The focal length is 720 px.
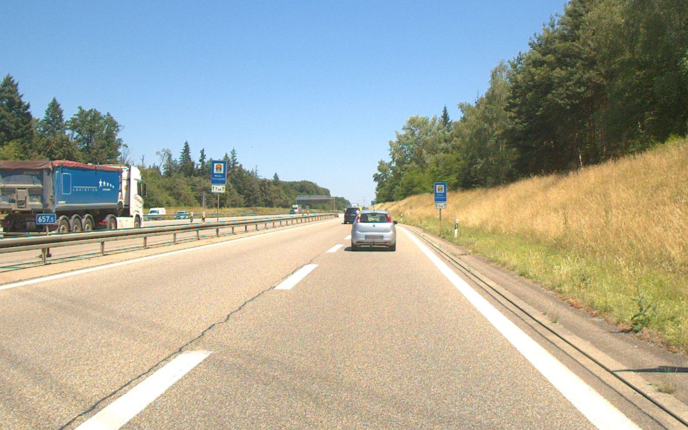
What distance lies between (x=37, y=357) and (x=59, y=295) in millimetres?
5958

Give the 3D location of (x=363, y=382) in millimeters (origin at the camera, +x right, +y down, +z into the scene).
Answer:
(173, 1436, 6516)

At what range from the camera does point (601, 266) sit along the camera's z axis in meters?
14.8

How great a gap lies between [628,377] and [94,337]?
6.07 meters

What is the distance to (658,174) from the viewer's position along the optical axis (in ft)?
67.9

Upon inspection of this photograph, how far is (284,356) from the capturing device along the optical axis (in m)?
7.58

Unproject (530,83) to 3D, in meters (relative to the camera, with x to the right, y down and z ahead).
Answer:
(15.97, -10.68, 60.88)

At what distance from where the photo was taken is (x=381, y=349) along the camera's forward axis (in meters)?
7.96

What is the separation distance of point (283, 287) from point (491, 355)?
717 centimetres

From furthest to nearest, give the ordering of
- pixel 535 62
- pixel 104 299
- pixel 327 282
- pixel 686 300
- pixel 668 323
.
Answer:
pixel 535 62, pixel 327 282, pixel 104 299, pixel 686 300, pixel 668 323

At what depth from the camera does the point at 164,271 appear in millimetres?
17960

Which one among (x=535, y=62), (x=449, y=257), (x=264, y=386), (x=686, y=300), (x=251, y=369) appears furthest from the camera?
(x=535, y=62)

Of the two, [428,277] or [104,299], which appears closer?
[104,299]

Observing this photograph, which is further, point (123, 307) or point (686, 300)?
point (123, 307)

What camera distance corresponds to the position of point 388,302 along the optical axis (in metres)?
11.8

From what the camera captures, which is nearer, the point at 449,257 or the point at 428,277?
the point at 428,277

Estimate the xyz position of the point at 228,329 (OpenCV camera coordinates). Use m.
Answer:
(-1.49, 1.41, 9.45)

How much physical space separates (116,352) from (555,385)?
15.3 feet

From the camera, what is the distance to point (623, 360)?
23.8 feet

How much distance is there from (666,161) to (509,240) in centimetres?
578

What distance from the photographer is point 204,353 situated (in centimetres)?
784

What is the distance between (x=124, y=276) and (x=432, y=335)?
10.1m

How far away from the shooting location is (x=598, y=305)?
10.5 m
